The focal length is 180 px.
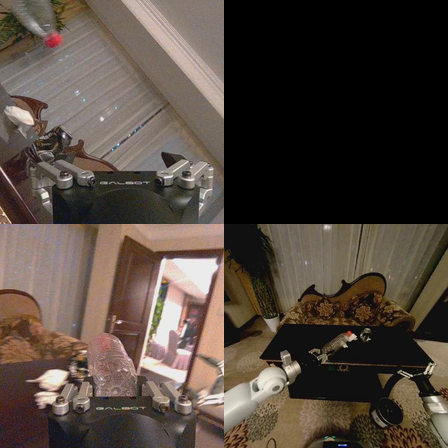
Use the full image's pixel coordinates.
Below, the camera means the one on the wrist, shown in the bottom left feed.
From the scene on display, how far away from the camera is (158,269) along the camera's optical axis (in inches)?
114.46

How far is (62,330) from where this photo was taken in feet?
10.404

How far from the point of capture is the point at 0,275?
7.395ft

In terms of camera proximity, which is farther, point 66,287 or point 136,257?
point 66,287

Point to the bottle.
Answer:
(111, 363)

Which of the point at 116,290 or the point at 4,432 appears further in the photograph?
the point at 116,290

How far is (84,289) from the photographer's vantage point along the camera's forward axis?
11.125 ft

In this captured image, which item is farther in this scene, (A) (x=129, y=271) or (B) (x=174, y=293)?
(B) (x=174, y=293)

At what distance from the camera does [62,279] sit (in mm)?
2975

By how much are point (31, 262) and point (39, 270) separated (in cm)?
15.7

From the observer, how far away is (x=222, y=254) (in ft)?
7.788

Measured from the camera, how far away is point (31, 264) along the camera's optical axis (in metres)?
2.527

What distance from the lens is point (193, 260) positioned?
265.3cm

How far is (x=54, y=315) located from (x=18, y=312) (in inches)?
47.38

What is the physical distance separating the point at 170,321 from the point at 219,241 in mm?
1510

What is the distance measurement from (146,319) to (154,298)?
0.363m

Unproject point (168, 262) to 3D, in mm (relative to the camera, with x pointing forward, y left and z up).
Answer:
(2955, -888, 1165)

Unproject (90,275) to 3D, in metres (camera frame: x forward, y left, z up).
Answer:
(3.411, 0.404, 1.127)
